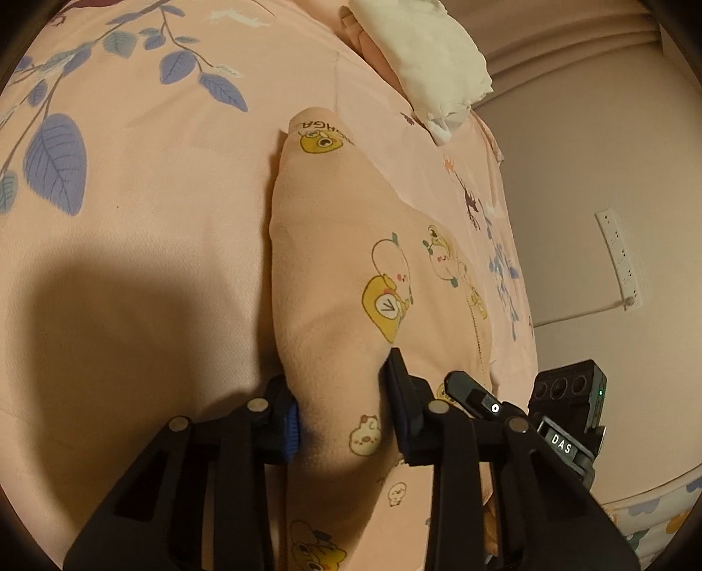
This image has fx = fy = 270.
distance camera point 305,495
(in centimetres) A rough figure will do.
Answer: 7 cm
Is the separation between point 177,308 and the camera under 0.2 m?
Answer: yes
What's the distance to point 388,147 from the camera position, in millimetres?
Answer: 241 mm
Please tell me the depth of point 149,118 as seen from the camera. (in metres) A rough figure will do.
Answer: 0.08 m
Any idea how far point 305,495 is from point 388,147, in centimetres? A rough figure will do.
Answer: 28 cm
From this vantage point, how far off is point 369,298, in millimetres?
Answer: 103 mm
